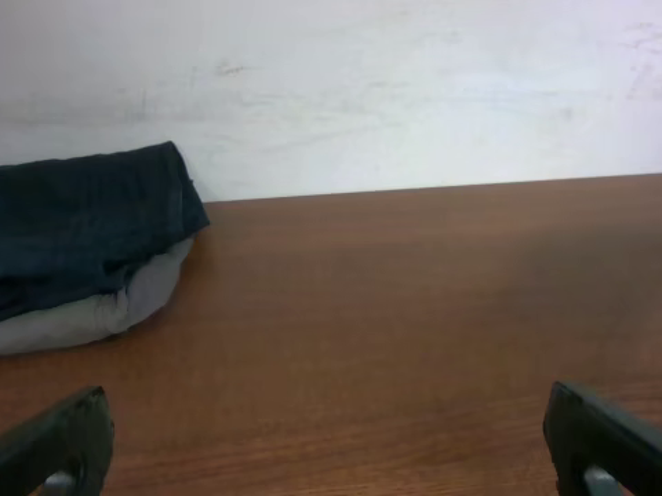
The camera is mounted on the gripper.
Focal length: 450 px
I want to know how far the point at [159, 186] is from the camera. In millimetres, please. 497 millimetres.
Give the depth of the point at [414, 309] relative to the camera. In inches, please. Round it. 16 inches.
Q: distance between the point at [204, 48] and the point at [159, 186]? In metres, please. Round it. 0.18 metres.
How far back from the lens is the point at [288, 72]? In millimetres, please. 550 millimetres.
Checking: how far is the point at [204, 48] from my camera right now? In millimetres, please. 528 millimetres.
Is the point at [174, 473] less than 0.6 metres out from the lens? Yes.
